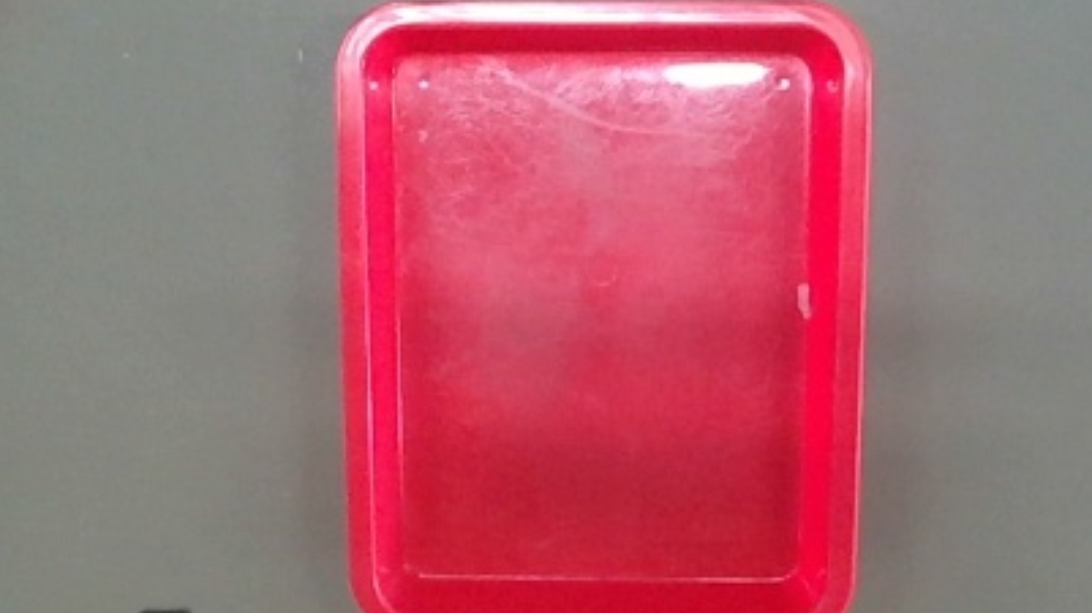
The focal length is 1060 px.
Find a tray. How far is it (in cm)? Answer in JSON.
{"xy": [605, 200], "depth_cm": 55.4}
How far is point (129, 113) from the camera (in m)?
0.557
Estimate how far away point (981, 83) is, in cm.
54.3
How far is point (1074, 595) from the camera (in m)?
0.574
